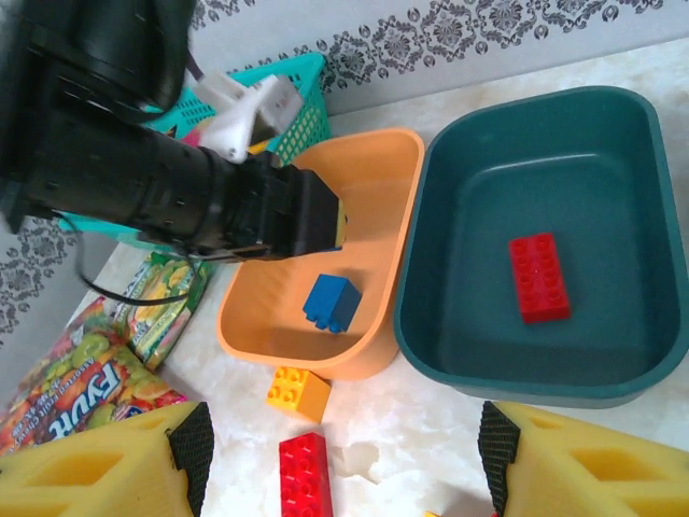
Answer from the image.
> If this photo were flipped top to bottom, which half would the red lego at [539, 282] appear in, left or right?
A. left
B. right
B
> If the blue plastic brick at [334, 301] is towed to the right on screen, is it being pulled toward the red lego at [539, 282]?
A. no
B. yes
B
